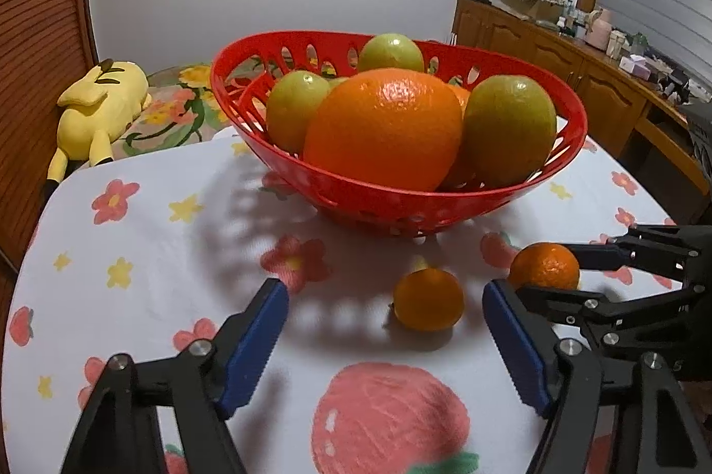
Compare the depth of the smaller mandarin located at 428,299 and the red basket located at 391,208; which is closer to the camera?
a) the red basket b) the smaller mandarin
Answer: a
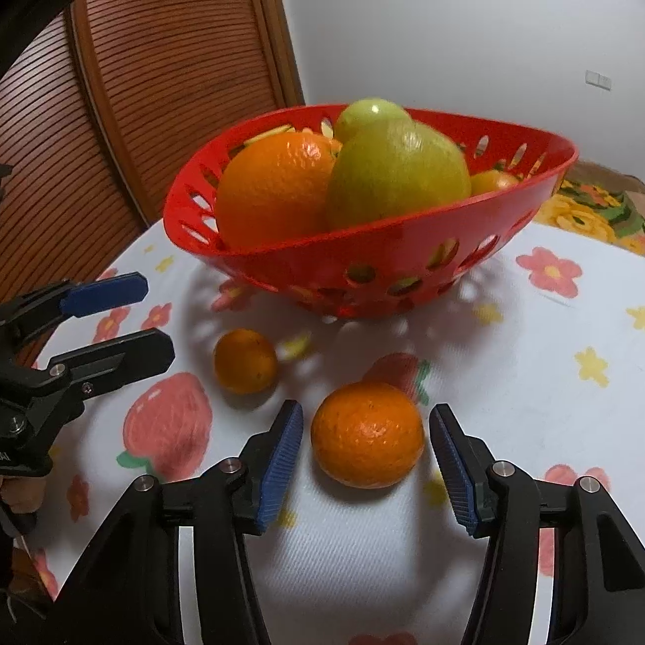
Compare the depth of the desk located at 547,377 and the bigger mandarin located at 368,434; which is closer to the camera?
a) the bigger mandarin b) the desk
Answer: a
